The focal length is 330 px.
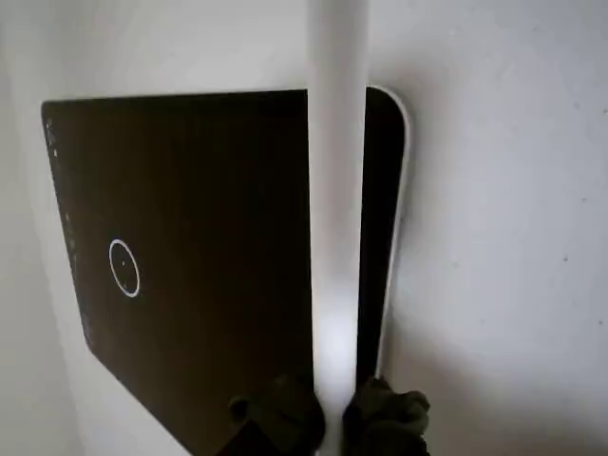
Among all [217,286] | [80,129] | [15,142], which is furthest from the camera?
[15,142]

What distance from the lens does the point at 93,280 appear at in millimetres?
278

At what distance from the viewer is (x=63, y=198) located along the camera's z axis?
0.28m

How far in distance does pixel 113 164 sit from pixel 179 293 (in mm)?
86

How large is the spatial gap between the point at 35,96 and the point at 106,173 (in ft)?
0.58

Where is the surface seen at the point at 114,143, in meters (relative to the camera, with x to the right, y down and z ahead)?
(-0.091, -0.059, 0.184)

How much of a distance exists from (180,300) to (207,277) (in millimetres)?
36

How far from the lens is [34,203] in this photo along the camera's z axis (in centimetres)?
40.5

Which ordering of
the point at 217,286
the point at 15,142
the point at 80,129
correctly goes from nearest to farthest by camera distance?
the point at 217,286
the point at 80,129
the point at 15,142

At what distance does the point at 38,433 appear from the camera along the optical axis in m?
0.50

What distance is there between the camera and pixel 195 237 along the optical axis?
151 millimetres

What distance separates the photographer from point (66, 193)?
26.8 centimetres

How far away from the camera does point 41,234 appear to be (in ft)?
1.37

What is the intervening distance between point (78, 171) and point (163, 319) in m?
0.13

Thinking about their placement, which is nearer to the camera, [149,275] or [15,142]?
[149,275]

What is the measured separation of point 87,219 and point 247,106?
196 mm

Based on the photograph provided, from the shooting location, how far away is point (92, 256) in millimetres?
264

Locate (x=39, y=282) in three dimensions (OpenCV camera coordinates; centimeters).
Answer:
(-32.0, 4.4, 44.5)

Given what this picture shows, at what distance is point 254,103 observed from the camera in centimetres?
10.6

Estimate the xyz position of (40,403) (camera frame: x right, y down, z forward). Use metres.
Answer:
(-0.355, 0.230, 0.493)

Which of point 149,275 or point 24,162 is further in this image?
point 24,162

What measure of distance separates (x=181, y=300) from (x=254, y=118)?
108mm

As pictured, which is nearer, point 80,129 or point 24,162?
point 80,129
